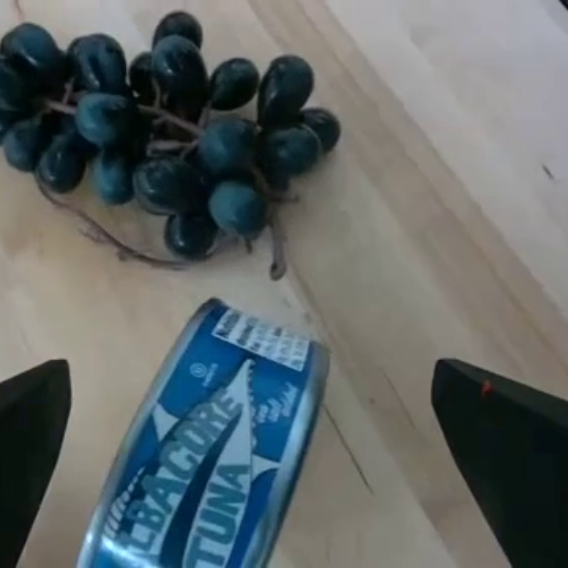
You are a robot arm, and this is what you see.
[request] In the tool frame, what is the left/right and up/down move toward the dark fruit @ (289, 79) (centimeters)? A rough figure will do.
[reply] right 2, then up 6
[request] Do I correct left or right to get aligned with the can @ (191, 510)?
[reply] left
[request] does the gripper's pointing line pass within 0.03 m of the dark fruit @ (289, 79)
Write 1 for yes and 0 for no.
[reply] 0
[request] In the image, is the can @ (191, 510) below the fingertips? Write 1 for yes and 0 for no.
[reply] 1
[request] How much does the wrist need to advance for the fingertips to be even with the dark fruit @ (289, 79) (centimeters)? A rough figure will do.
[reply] 8
